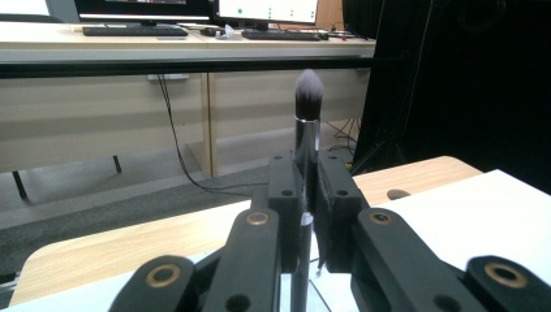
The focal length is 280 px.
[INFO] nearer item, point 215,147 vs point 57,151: Point 57,151
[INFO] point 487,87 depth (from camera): 106.8 cm
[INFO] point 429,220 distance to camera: 42.4 cm
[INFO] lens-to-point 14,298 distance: 29.6 cm
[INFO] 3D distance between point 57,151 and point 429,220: 137.2 cm
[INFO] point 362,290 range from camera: 7.2 cm
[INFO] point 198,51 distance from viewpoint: 116.7 cm
